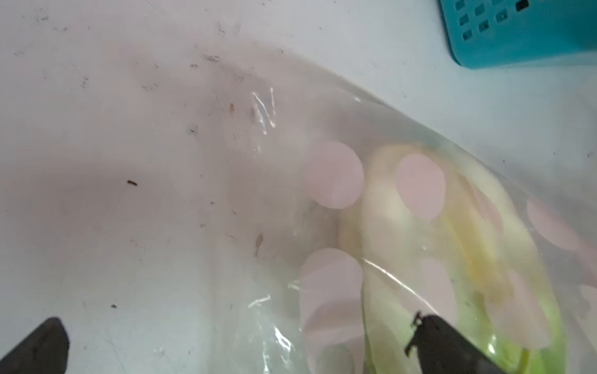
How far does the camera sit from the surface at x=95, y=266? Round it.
approx. 15cm

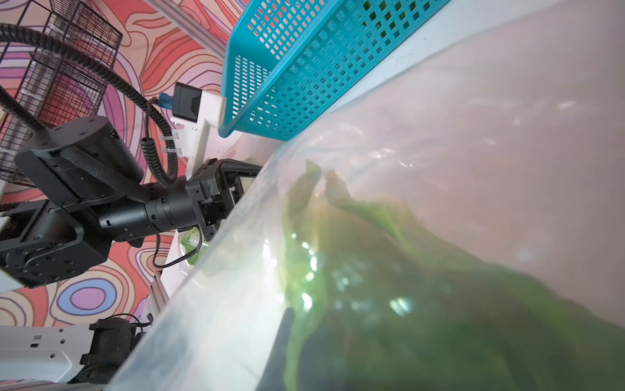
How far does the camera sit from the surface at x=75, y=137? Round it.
approx. 19cm

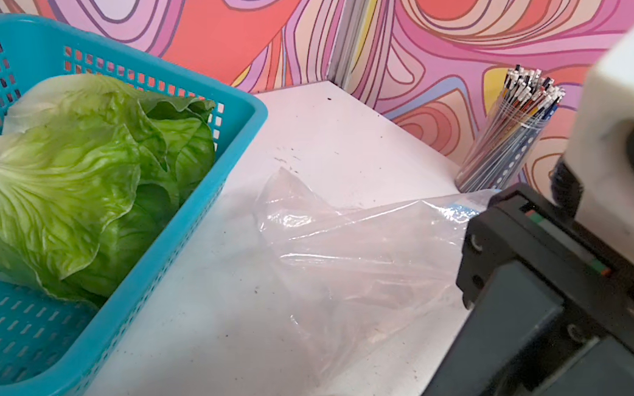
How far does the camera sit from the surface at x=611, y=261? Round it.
approx. 11cm

